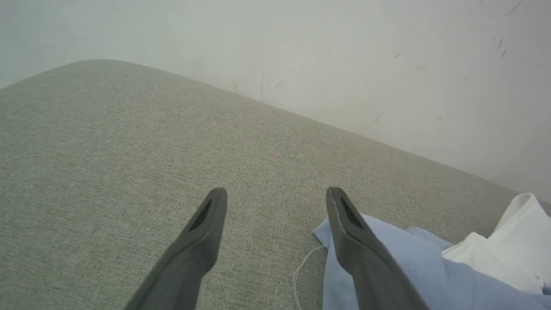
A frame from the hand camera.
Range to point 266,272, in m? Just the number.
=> 0.182
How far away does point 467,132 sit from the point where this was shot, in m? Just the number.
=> 0.543
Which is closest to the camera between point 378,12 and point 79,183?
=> point 79,183
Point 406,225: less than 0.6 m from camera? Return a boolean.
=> True
